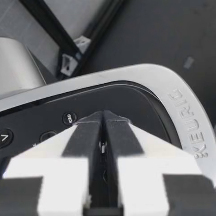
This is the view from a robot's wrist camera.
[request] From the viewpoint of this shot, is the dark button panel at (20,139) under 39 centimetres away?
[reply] yes
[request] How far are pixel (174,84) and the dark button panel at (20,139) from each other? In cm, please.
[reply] The distance is about 10 centimetres.
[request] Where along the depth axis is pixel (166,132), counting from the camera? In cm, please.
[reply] It's 16 centimetres away.
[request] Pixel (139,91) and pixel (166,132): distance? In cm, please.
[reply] I'd say 3 centimetres.
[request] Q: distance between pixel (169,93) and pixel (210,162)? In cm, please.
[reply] I get 5 centimetres.
